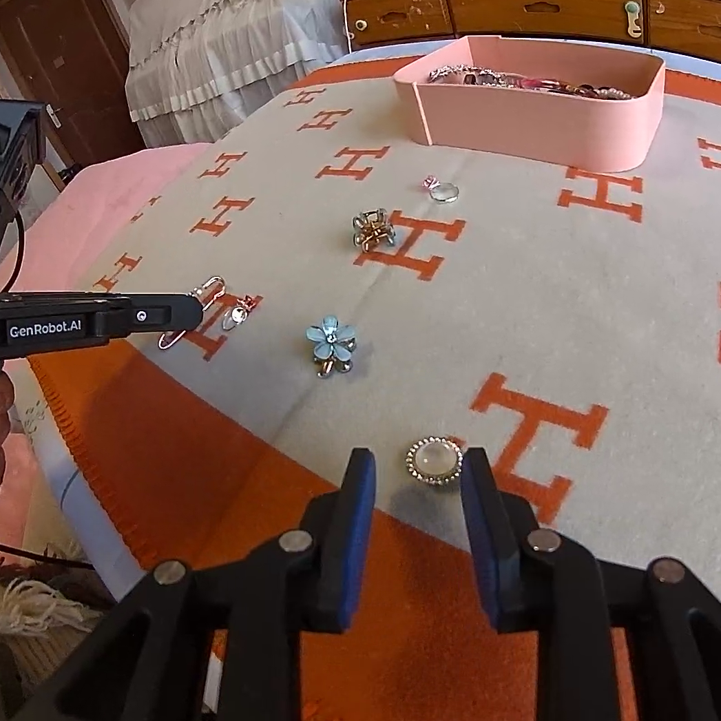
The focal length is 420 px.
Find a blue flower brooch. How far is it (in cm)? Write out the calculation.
Location: (330, 344)
Endpoints: (325, 318), (342, 372)
Apparent size = sqrt((342 - 325)**2 + (372 - 318)**2) = 57 px
Actual size ~ 2.4 cm
Depth = focal length * actual size / apparent size = 420 * 2.4 / 57 = 17.7 cm
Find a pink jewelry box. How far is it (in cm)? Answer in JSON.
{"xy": [542, 103], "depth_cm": 19.5}
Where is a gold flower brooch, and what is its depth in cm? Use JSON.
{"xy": [371, 229], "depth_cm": 20.2}
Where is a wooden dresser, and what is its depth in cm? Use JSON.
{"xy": [567, 14], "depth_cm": 69.1}
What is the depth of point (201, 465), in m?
0.16
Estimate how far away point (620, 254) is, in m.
0.17
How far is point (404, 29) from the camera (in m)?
0.92
